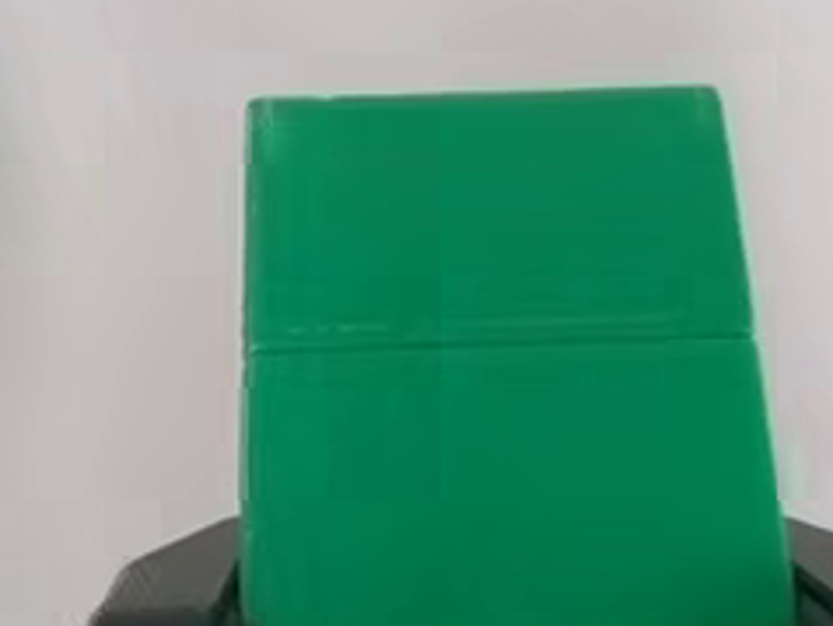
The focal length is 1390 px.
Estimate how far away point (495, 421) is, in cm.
8.1
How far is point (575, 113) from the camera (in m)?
0.090
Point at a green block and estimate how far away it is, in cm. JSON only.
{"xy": [505, 417], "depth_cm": 8.2}
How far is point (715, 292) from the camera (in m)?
0.086
